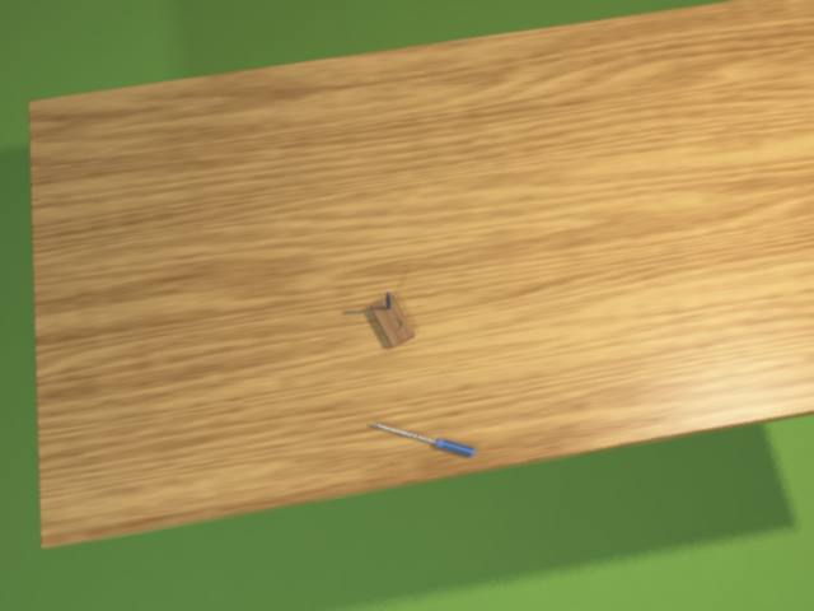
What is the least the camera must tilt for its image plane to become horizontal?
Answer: 21 degrees
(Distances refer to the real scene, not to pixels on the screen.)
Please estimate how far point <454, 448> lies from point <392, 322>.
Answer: 0.184 metres
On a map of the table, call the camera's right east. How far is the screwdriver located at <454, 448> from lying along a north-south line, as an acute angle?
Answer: 75 degrees
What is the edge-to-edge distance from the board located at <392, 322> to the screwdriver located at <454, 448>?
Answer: 0.102 metres
